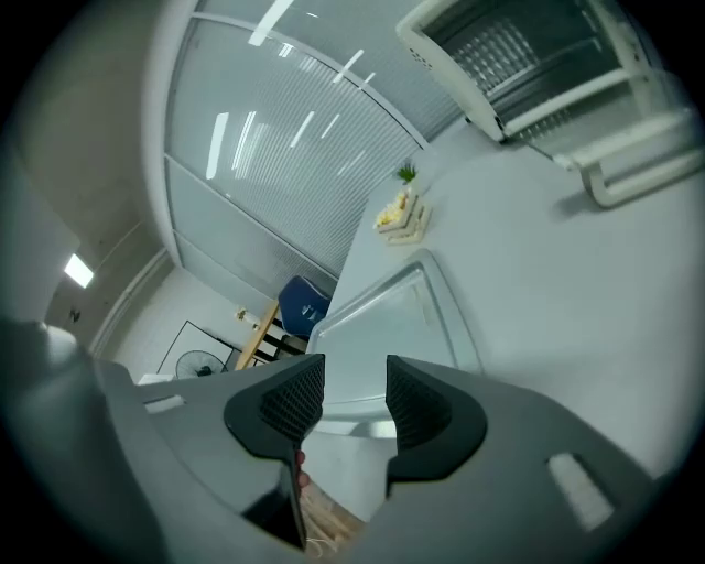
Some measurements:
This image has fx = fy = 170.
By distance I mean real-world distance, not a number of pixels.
need distance the spot at (228,249) to the spot at (421,270) -> 1.85 metres
Give me the depth of the spot at (421,270). -> 0.22 metres
The spot at (258,277) — depth? -> 1.69 metres
